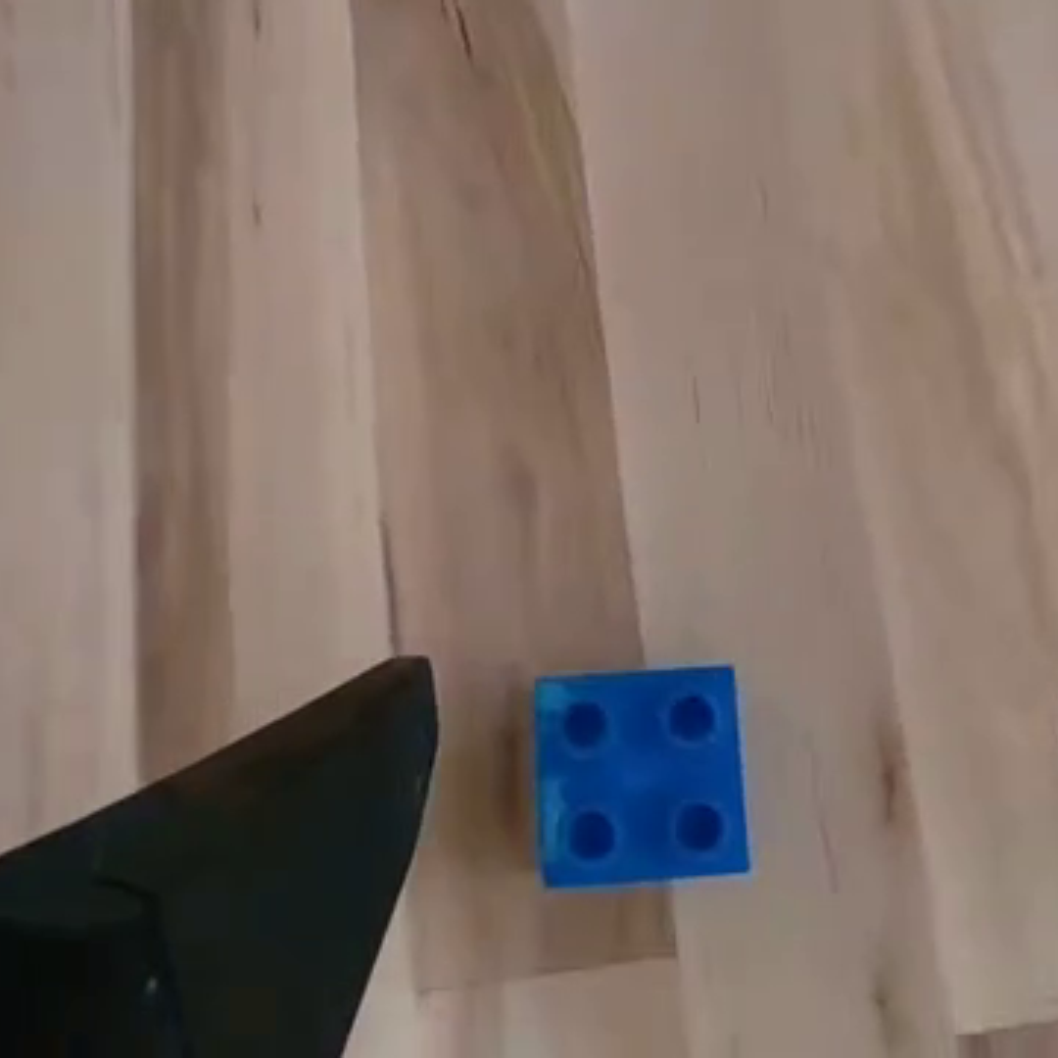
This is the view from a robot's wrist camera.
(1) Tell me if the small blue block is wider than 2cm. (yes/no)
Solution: yes
